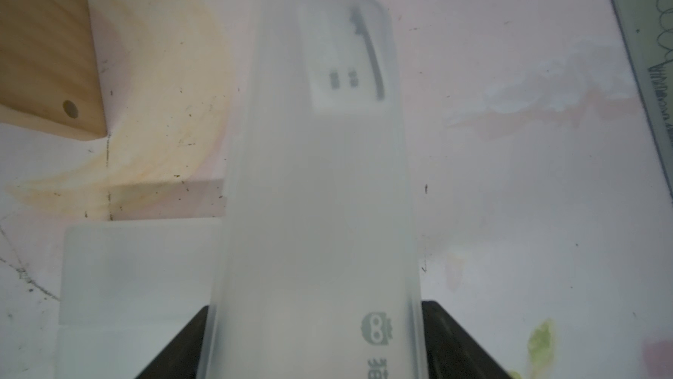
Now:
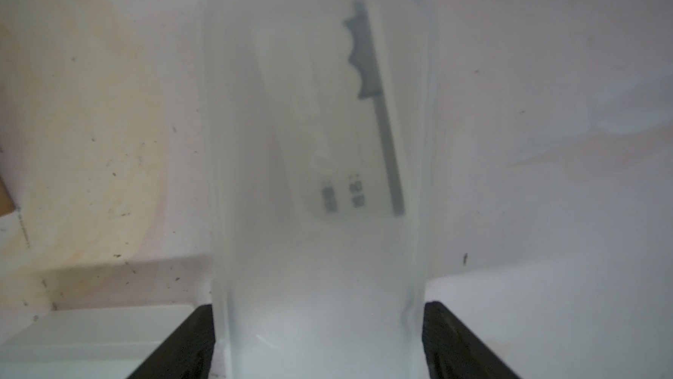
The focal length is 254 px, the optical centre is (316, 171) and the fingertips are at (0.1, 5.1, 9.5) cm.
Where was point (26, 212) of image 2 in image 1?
[114, 138]
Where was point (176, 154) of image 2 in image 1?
[237, 105]
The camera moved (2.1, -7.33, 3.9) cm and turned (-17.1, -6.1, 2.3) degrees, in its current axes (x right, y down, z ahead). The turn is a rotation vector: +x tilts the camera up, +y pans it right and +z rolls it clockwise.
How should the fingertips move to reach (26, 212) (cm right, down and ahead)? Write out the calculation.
Same point in image 1: (114, 138)
Lens distortion: small
Without the rotation = (114, 138) rotated by (17.1, 6.1, -2.3) degrees = (139, 69)
Parallax in y = 69 − 212 = -143 px
Pixels from centre = 69 − 171 = -102 px
Depth = (focal length × move down − pixels from centre × move ahead) / parallax = (254 × (-7.33) − (-102) × 3.9) / (-143) = (-1861.82 − (-397.8)) / (-143) = -1464.02 / (-143) = 10.2 cm
Right of the camera = (x − centre x) × depth / focal length = (26 − 316) × 10.2 / 254 = -11.6 cm
Down from the camera = (y − centre y) × depth / focal length = (212 − 171) × 10.2 / 254 = 1.6 cm
Offset = (right, down, depth) − fingertips = (-11.6, 1.6, 10.2) − (0.1, 5.1, 9.5) = (-11.7, -3.5, 0.7) cm
Between the fingers? no
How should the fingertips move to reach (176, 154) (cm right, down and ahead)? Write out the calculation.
Same point in image 1: (237, 105)
Lens distortion: small
Without the rotation = (237, 105) rotated by (17.1, 6.1, -2.3) degrees = (253, 21)
Parallax in y = 21 − 154 = -133 px
Pixels from centre = 21 − 171 = -150 px
Depth = (focal length × move down − pixels from centre × move ahead) / parallax = (254 × (-7.33) − (-150) × 3.9) / (-133) = (-1861.82 − (-585)) / (-133) = -1276.82 / (-133) = 9.6 cm
Right of the camera = (x − centre x) × depth / focal length = (176 − 316) × 9.6 / 254 = -5.3 cm
Down from the camera = (y − centre y) × depth / focal length = (154 − 171) × 9.6 / 254 = -0.6 cm
Offset = (right, down, depth) − fingertips = (-5.3, -0.6, 9.6) − (0.1, 5.1, 9.5) = (-5.4, -5.7, 0.1) cm
Between the fingers? no
